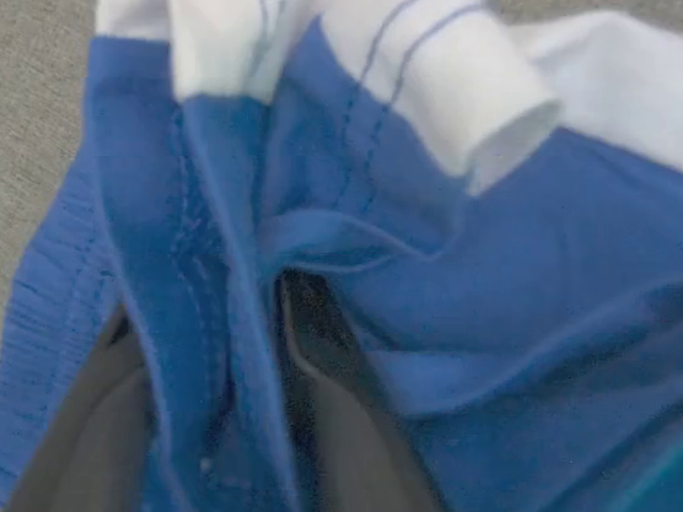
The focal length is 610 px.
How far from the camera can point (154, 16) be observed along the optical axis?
0.316ft

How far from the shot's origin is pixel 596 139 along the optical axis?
121mm

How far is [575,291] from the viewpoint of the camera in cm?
12.0

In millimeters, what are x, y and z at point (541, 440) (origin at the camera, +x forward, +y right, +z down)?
(114, 32, 31)

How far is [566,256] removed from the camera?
12.0cm

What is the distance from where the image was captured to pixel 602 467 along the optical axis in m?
0.112

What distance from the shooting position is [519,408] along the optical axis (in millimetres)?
116

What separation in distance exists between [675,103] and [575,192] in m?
0.023

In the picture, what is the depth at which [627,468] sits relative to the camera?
0.365ft

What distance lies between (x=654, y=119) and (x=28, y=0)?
16.1 centimetres

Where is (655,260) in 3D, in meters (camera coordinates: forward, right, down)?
(0.120, 0.054, 0.000)

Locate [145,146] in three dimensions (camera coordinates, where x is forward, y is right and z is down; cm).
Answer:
(9.7, -3.2, -1.8)

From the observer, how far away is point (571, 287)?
120 mm

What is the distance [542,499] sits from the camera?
108mm
